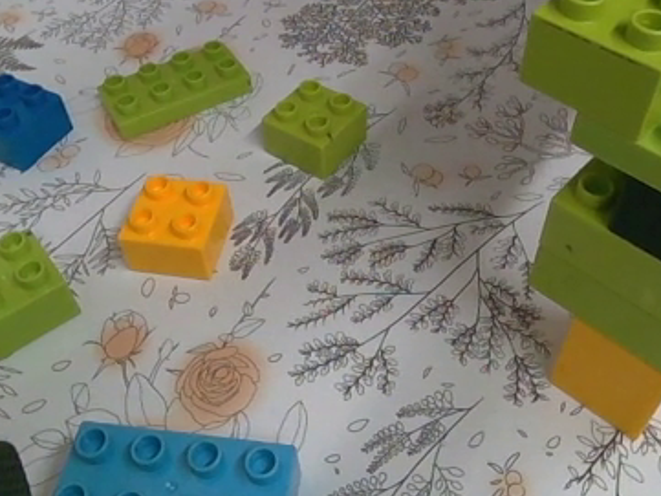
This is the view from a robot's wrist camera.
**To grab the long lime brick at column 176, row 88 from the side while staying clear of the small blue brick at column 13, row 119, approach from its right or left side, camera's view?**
right

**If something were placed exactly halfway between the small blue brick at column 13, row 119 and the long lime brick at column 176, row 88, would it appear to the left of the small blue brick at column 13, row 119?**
no

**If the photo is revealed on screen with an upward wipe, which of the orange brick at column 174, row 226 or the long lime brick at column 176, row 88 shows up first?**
the orange brick

